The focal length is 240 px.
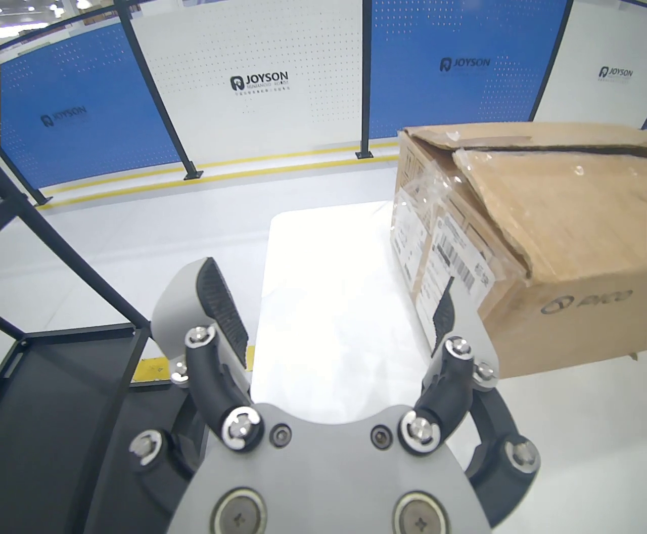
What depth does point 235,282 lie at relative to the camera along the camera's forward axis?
1166mm

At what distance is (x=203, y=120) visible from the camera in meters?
1.767

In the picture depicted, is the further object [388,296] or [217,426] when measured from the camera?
[388,296]

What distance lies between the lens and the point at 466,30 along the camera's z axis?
4.953 ft

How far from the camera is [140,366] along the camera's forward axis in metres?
0.841

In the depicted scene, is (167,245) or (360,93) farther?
(360,93)

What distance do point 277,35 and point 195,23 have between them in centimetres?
49.9

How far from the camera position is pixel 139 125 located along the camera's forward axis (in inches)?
67.40

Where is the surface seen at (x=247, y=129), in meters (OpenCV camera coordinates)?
(-0.647, -1.075, 1.850)

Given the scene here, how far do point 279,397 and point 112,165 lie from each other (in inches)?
101.60

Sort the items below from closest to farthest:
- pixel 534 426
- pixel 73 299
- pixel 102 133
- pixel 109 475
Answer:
1. pixel 534 426
2. pixel 109 475
3. pixel 73 299
4. pixel 102 133

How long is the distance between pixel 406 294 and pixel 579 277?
205 millimetres

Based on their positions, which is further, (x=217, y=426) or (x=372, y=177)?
(x=372, y=177)

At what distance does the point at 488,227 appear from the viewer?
148 mm

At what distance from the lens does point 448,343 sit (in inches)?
3.26

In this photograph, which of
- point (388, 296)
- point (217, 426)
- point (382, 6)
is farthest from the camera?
point (382, 6)

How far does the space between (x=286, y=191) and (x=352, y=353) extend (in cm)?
165.7

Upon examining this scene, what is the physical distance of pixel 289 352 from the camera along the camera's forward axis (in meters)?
0.276

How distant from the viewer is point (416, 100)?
184.0cm

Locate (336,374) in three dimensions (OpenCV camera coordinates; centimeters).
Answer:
(0.7, 11.4, 25.4)

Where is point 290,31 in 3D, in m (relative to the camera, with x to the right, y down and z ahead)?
(-0.253, -1.494, 1.446)

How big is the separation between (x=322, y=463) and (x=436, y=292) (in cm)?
20.6

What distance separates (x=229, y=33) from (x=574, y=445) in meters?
2.207
